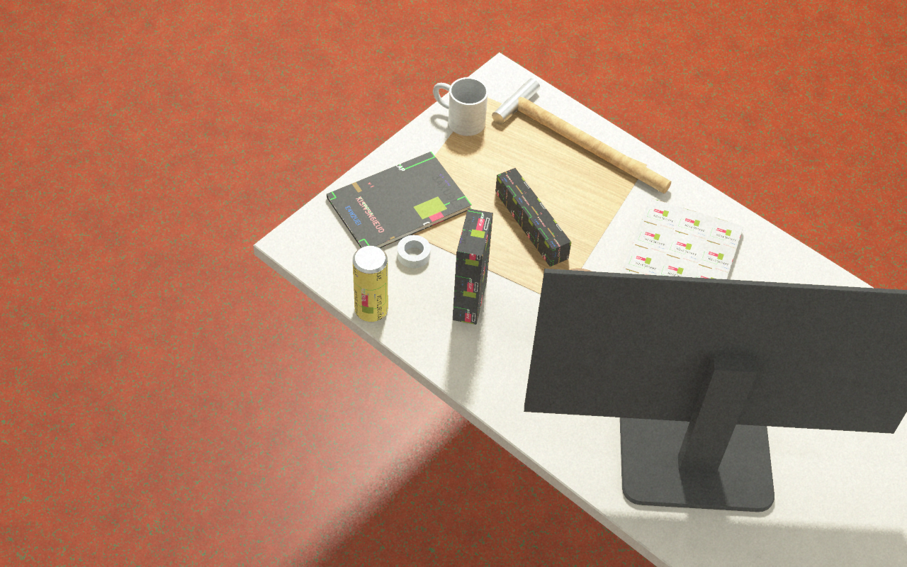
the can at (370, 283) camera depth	1.99 m
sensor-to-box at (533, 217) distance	2.15 m
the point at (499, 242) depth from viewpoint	2.17 m
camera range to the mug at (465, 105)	2.25 m
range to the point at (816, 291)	1.60 m
